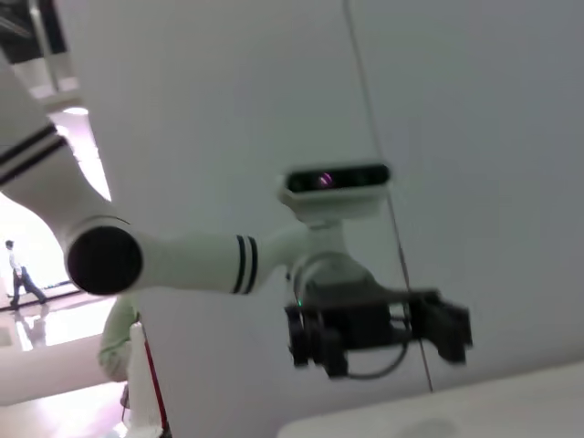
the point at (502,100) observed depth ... 792 mm
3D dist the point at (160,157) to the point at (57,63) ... 4914 mm
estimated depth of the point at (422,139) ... 802 mm
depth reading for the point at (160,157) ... 811 mm
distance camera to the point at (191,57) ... 793 mm
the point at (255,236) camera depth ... 821 mm
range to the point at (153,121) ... 805 mm
